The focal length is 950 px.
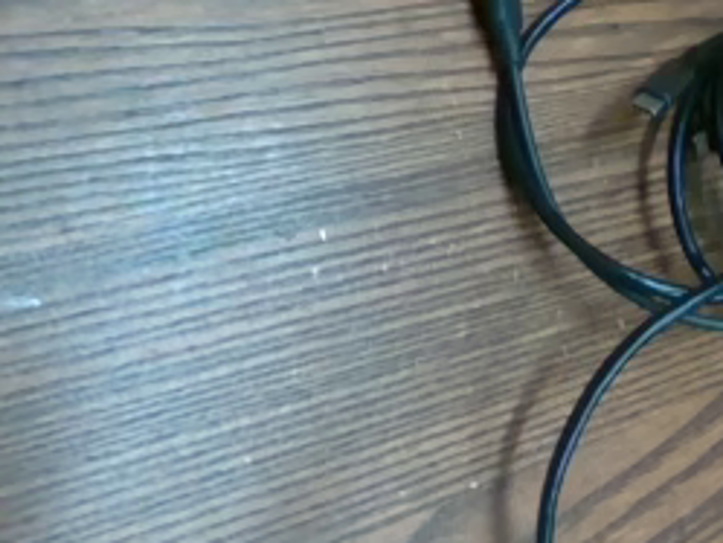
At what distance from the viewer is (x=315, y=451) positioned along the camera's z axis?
253 mm

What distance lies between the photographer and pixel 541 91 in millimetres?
292

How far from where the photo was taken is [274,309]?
0.833ft

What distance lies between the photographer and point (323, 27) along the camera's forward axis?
0.886 feet

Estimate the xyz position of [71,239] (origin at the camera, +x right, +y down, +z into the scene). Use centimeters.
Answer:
(-7.2, -0.8, 23.9)

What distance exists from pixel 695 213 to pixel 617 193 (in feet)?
0.10

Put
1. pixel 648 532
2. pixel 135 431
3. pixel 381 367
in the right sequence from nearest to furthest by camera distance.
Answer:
pixel 135 431, pixel 381 367, pixel 648 532

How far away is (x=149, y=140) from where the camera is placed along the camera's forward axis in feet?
0.82

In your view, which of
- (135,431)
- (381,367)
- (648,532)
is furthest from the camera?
(648,532)

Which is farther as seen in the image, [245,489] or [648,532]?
[648,532]

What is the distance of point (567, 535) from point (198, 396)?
113mm

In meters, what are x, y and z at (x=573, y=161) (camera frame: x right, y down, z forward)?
(0.067, -0.035, 0.292)

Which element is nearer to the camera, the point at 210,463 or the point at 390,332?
the point at 210,463

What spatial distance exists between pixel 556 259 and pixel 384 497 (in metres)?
0.09

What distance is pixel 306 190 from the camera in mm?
261

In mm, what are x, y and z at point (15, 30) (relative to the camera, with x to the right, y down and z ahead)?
(-88, -62, 242)

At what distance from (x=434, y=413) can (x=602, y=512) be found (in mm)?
60

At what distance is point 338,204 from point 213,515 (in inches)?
3.42

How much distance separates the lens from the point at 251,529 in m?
0.24

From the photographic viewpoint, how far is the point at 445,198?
0.28 metres

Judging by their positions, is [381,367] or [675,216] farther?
[675,216]

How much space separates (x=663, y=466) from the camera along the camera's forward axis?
11.32 inches

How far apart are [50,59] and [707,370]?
21.5 cm
